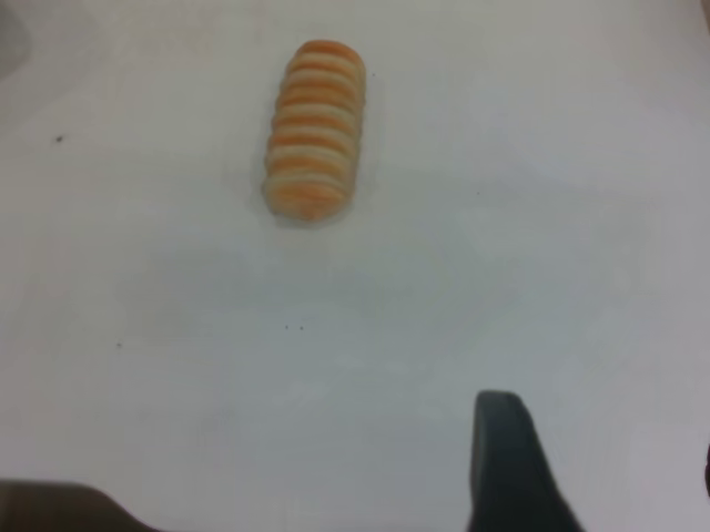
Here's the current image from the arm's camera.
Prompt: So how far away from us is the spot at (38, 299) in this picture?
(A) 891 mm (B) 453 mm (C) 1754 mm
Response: (B) 453 mm

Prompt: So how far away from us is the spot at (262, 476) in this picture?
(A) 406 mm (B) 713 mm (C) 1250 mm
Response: (A) 406 mm

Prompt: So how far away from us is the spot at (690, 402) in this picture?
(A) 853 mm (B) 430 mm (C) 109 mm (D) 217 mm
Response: (B) 430 mm

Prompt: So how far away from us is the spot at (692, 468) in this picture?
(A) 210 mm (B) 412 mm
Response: (B) 412 mm

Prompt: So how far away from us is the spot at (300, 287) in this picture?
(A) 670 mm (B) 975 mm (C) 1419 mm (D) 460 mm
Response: (D) 460 mm

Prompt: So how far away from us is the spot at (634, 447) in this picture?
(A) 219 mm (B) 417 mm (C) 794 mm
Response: (B) 417 mm

